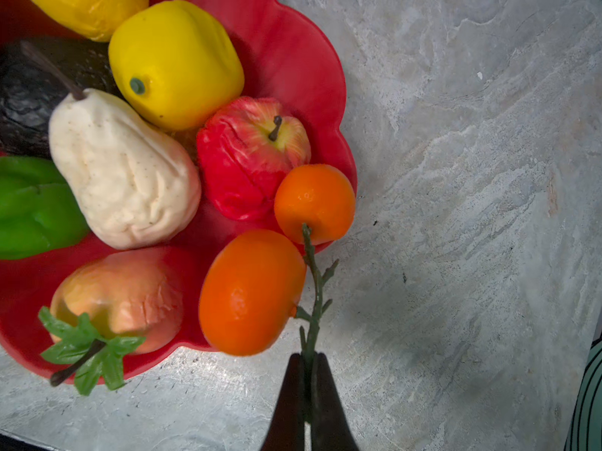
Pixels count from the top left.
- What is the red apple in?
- The red apple is in the red scalloped bowl.
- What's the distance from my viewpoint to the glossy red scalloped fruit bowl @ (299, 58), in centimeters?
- 18 centimetres
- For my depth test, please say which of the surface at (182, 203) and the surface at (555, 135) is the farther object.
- the surface at (555, 135)
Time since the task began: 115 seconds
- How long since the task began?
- It has been 115 seconds since the task began.
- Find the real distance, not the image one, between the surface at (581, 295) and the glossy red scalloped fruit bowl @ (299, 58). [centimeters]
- 44 centimetres
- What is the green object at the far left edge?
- A green pepper
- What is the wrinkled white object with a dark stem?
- A fake pear
